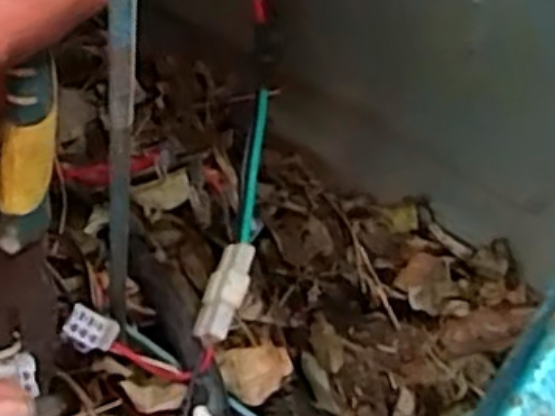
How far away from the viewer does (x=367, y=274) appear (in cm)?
46.1

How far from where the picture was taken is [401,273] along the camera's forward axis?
457mm

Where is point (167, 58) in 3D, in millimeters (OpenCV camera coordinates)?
(-59, -80, 500)

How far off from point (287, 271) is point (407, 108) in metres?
0.105

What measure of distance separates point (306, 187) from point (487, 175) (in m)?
0.105

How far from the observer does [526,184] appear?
414 millimetres

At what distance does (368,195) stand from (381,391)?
10.1 centimetres

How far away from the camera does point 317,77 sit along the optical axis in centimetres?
45.6

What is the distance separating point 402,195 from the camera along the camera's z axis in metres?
0.479

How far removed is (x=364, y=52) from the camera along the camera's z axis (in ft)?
1.404

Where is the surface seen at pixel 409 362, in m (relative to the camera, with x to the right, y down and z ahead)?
(0.060, 0.072, 0.456)

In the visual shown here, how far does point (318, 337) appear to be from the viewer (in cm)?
46.5

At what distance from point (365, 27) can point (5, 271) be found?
0.637 feet

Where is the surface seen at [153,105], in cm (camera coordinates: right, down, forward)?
(-6.6, -5.4, 49.1)

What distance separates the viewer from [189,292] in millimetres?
455

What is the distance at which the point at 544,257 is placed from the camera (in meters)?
0.453

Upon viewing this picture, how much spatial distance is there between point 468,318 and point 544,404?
332 millimetres

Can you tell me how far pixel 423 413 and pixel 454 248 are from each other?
82mm
